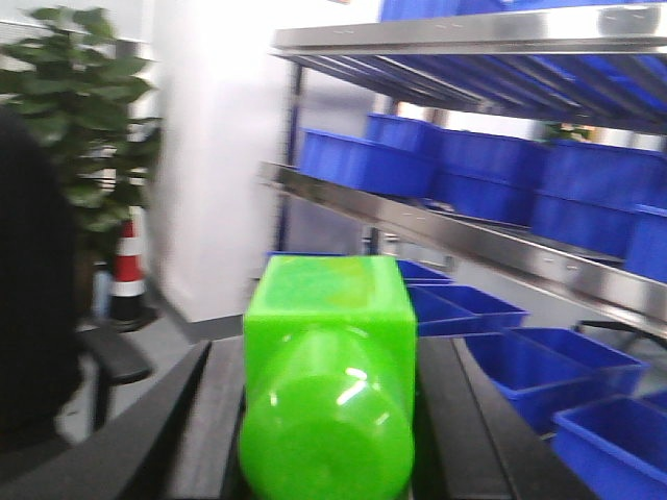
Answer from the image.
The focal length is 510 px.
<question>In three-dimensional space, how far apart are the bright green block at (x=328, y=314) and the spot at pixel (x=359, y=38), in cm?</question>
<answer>173.6</answer>
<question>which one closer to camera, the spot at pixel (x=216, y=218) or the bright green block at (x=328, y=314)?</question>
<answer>bright green block at (x=328, y=314)</answer>
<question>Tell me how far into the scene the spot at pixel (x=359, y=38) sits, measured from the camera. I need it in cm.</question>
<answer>169.6</answer>
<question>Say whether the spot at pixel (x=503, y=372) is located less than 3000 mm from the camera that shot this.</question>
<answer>yes</answer>
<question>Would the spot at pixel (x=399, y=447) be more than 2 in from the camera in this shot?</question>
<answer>yes</answer>
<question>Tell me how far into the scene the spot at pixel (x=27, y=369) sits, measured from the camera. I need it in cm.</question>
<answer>108.5</answer>
